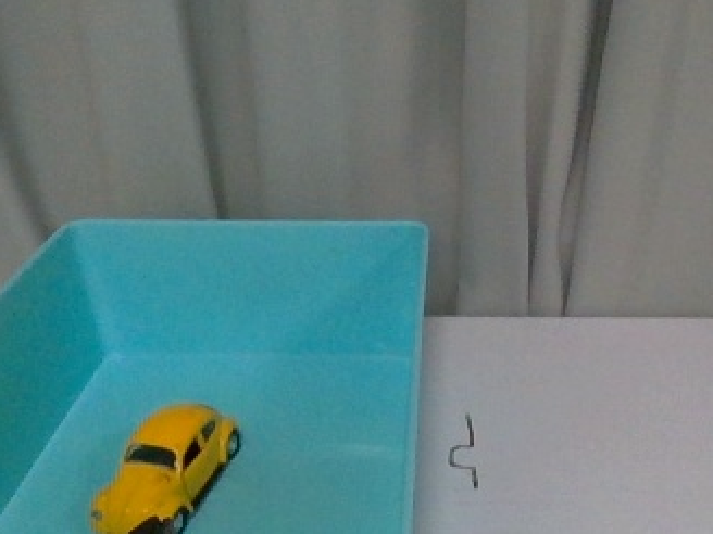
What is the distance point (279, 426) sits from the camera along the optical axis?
0.54 metres

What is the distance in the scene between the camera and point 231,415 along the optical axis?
0.55 meters

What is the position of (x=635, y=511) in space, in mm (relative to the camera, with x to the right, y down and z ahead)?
(155, 136, 462)

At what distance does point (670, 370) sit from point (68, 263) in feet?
1.35

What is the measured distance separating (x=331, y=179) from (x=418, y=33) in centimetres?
10.3

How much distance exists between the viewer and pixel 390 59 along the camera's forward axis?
1.726 ft

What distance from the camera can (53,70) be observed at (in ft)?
1.78

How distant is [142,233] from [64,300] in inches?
2.57

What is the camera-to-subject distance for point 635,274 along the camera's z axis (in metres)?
0.57

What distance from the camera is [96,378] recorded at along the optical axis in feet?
1.96

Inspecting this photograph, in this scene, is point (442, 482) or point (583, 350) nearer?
point (442, 482)

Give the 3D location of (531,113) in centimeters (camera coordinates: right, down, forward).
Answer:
(10.5, -9.1, 52.1)

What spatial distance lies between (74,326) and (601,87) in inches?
14.33

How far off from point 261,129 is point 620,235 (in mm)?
237

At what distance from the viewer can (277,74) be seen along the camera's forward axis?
524 millimetres

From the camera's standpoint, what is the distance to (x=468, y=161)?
0.54m

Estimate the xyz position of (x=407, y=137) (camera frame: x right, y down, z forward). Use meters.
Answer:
(0.033, -0.080, 0.552)

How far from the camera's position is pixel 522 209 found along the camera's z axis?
545 millimetres

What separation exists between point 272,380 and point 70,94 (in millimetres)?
217

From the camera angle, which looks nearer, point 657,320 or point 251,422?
point 251,422
